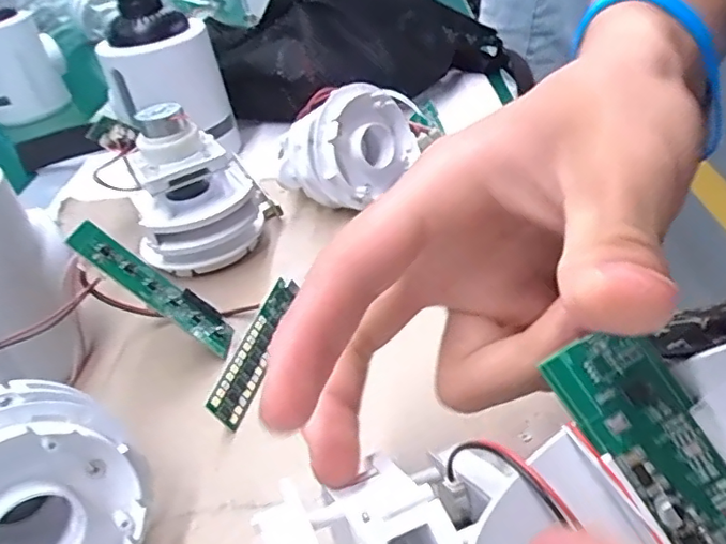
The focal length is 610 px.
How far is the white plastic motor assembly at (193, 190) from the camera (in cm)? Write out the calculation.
Endpoints: (137, 112), (251, 250)
Real span: about 9.9 cm
Apparent span = sqrt((251 - 137)^2 + (250 - 112)^2) = 179 px
Distance from the camera = focal length * real span / apparent span = 610 * 9.9 / 179 = 33.7 cm
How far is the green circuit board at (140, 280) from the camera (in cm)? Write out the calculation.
Endpoints: (73, 230), (231, 342)
Real span: about 8.5 cm
Apparent span = sqrt((231 - 73)^2 + (342 - 230)^2) = 194 px
Distance from the camera = focal length * real span / apparent span = 610 * 8.5 / 194 = 26.7 cm
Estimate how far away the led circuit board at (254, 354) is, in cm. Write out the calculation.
Endpoints: (294, 281), (219, 420)
Real span: about 6.9 cm
Apparent span = sqrt((294 - 219)^2 + (420 - 281)^2) = 158 px
Distance from the camera = focal length * real span / apparent span = 610 * 6.9 / 158 = 26.6 cm
